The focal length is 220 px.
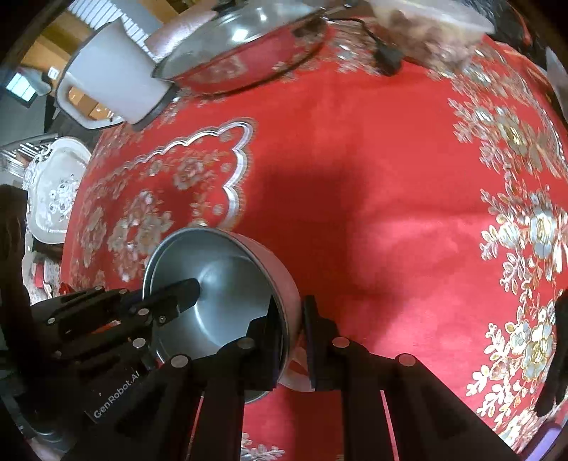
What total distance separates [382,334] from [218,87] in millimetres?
310

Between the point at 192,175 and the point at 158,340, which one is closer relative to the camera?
the point at 158,340

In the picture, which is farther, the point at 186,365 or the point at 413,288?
the point at 413,288

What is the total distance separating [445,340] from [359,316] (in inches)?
2.72

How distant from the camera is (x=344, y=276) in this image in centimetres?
14.9

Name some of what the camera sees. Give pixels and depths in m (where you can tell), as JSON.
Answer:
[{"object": "bowl", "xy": [227, 284], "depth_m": 0.142}, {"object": "white ornate tray", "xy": [53, 188]}]

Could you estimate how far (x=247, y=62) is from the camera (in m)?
0.171

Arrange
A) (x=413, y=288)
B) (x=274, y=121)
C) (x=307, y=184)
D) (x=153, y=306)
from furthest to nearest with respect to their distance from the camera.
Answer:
(x=274, y=121) → (x=307, y=184) → (x=413, y=288) → (x=153, y=306)

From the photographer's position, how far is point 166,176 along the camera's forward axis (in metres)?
0.242

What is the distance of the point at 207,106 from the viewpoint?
25.3cm

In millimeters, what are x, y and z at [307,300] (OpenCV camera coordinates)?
(9, 29, 110)

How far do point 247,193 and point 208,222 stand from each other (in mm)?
47

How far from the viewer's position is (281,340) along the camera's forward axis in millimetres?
88

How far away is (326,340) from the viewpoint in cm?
8.3

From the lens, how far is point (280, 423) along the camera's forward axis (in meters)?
0.136

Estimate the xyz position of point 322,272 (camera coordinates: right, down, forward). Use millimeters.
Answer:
(23, 20, 154)

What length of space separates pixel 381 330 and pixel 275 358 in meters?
0.091

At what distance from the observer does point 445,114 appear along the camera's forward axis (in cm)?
14.4
